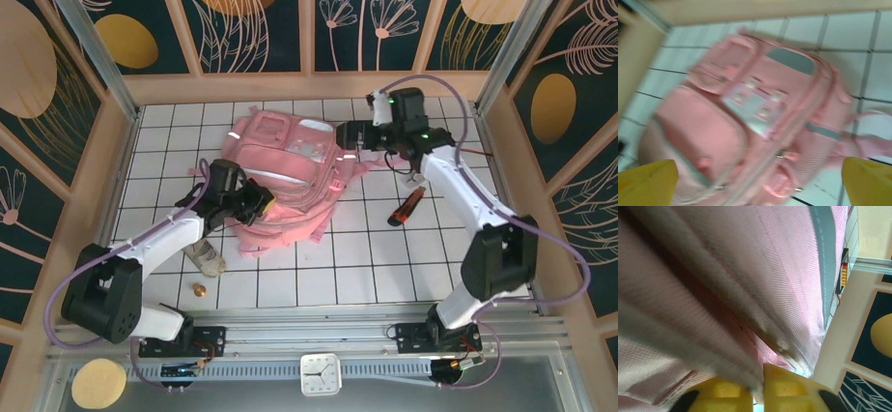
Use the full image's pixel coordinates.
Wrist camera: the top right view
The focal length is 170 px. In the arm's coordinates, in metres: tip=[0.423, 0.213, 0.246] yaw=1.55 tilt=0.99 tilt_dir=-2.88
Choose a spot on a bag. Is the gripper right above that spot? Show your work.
Bag: at (746, 128)
Going straight down, the gripper lands at: (809, 180)
Offset right in the picture ≈ -0.081 m
Offset up in the picture ≈ 0.077 m
Picture right, in the arm's axes = (cos(yaw), sin(yaw)) = (cos(1.55), sin(1.55)) = (0.021, 1.000)
Picture up, in the arm's axes = (-sin(yaw), cos(yaw)) = (-1.000, 0.021)
Move = offset right × picture right + offset up × picture up = -0.081 × (0.021, 1.000) + 0.077 × (-1.000, 0.021) = (-0.079, -0.079) m
New position = tip + move = (0.423, 0.213) + (-0.079, -0.079) = (0.344, 0.134) m
Distance to move = √((-0.079)² + (-0.079)²) = 0.112 m
Lined up (within 0.02 m)? 0.112 ≥ 0.02, so no
